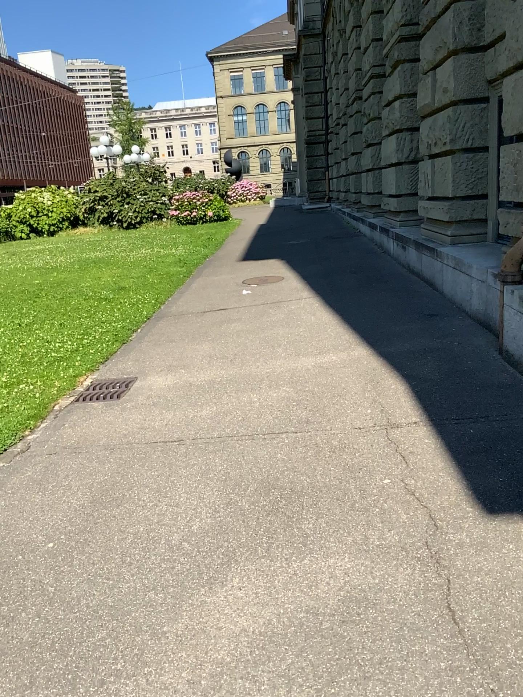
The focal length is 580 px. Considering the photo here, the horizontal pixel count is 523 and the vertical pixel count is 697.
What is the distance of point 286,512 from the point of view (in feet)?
8.77

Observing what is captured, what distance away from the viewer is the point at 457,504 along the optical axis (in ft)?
8.38

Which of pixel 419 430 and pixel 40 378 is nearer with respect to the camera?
pixel 419 430

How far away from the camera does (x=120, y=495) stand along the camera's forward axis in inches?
117

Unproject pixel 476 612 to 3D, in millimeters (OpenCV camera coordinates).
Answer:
(726, 912, 1943)

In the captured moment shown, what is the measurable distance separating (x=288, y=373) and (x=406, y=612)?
8.84 ft

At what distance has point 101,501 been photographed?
2.93m

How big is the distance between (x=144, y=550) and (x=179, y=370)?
99.7 inches

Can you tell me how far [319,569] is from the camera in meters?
2.25

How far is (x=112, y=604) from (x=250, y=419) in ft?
5.81

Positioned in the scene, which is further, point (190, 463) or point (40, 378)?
point (40, 378)

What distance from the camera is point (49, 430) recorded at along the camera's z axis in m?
3.93

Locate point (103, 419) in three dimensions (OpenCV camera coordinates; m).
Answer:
(-1.09, 0.55, 4.04)

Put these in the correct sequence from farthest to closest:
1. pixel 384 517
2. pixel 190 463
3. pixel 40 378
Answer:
pixel 40 378
pixel 190 463
pixel 384 517

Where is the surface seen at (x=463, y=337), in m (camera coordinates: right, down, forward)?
(1.71, -0.03, 4.88)

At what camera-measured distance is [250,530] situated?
8.37ft

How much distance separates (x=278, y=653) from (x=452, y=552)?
0.81 m

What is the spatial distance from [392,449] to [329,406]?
79 cm

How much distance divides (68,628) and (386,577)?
3.85ft

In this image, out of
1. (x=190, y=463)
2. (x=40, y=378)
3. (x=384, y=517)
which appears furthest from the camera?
(x=40, y=378)

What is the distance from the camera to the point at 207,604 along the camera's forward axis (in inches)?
83.3

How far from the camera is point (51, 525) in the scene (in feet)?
9.01
